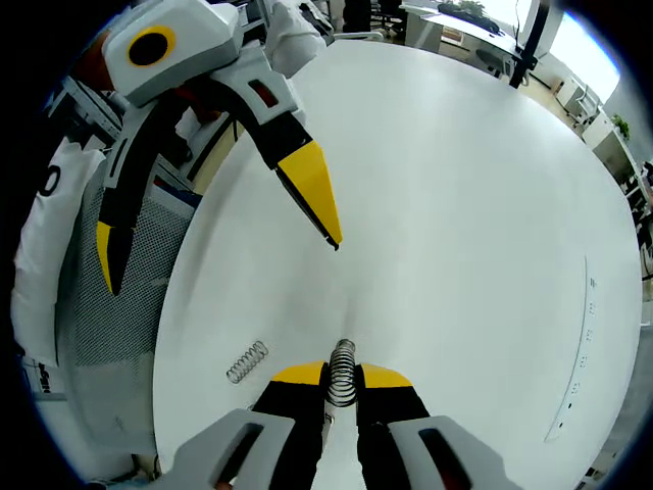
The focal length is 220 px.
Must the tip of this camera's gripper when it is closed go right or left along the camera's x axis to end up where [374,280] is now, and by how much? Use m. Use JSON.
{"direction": "right", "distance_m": 0.031}

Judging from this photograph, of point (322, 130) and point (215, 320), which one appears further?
point (322, 130)

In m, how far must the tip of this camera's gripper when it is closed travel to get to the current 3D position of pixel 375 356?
0.066

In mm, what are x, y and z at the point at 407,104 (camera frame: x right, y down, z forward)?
(106, -231, 247)

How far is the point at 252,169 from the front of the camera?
0.774 feet

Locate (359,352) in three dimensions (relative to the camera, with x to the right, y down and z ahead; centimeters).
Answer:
(2.1, 8.2, 18.0)

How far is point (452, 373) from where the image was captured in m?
0.166

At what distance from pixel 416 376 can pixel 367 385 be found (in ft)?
0.399

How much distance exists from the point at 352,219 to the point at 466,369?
7.47 inches

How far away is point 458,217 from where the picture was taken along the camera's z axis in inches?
7.91

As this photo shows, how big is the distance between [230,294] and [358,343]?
0.136 metres

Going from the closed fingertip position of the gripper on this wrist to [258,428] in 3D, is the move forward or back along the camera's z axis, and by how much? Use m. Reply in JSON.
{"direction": "back", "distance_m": 0.076}

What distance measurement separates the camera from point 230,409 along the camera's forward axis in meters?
0.173

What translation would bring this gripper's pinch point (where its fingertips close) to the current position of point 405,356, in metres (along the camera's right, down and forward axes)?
(0.059, 0.025, 0.050)

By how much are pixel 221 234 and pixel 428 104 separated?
34.2 cm

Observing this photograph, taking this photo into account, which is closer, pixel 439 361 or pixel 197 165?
pixel 439 361

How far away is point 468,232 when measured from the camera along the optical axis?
0.645ft

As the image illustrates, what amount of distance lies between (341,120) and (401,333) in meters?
0.263

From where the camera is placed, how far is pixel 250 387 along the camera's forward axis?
0.587 feet

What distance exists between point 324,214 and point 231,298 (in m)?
0.156

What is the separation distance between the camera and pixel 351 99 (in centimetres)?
25.5

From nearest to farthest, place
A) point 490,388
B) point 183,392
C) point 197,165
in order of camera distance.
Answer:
point 490,388
point 183,392
point 197,165

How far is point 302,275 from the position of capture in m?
0.201

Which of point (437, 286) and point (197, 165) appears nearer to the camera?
point (437, 286)

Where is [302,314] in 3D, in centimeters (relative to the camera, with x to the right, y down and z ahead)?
(-3.1, 4.9, 19.2)

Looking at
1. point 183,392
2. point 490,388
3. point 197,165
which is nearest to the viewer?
point 490,388

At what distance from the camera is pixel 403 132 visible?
0.233m
